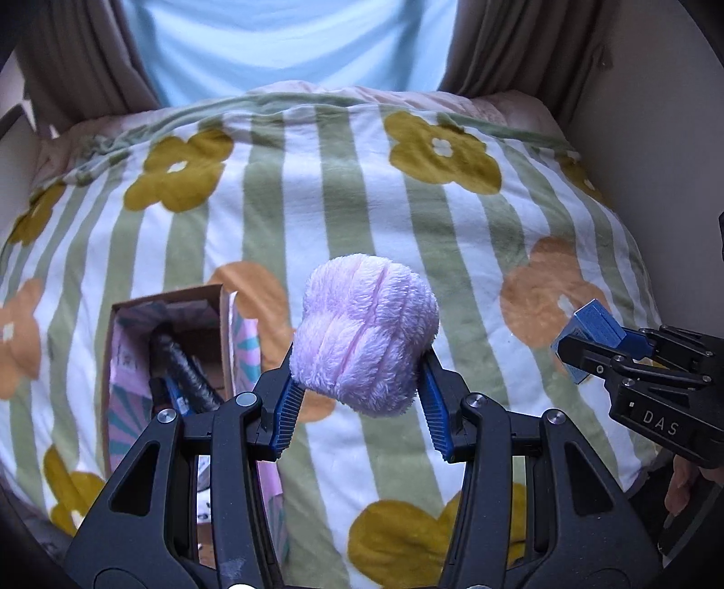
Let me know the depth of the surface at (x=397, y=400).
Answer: around 0.097 m
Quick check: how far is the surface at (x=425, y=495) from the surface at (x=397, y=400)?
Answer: around 0.291 m
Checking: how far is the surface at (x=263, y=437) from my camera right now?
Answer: around 0.068 m
